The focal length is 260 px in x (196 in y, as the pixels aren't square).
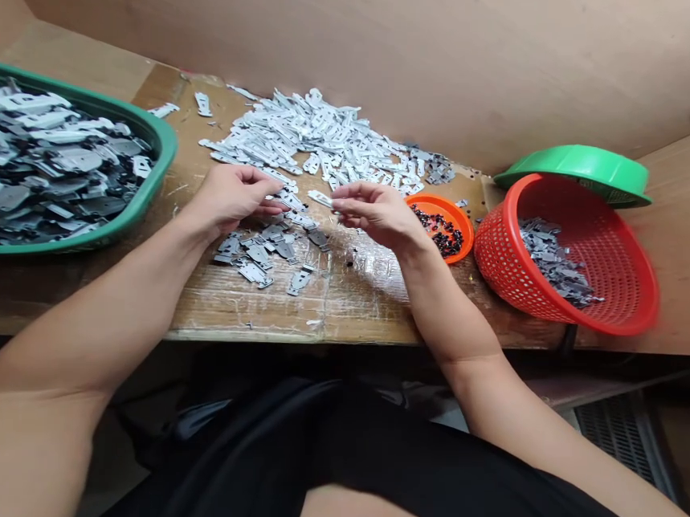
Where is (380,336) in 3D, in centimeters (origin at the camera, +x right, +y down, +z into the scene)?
(5.8, 16.2, 38.9)

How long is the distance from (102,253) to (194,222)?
0.472 ft

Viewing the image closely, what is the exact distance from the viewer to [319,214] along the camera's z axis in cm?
45.5

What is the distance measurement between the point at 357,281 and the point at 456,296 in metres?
0.155

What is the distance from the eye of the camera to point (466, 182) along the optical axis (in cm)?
63.7

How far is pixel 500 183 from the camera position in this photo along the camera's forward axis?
25.23 inches

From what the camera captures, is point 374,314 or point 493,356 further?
point 374,314

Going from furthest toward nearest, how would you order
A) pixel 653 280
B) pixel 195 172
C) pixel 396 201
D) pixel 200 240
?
pixel 653 280
pixel 195 172
pixel 396 201
pixel 200 240

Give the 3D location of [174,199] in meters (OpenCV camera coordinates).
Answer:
(-0.238, -0.108, 0.388)

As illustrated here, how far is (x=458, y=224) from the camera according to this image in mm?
533

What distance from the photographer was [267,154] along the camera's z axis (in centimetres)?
45.9

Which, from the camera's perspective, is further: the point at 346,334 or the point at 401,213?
the point at 346,334

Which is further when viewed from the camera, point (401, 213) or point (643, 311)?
point (643, 311)

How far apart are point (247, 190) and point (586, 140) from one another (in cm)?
70.9

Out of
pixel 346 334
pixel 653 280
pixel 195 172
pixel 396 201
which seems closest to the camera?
pixel 396 201

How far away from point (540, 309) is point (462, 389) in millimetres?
246

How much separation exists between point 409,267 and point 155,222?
0.353 metres

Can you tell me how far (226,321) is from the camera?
1.123 feet

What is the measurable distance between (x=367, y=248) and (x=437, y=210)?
19.9 centimetres

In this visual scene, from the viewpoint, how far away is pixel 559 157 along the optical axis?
0.486 metres

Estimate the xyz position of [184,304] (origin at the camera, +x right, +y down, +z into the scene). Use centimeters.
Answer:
(-20.3, 7.9, 33.7)

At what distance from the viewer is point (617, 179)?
44.9cm

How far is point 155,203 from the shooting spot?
379 mm
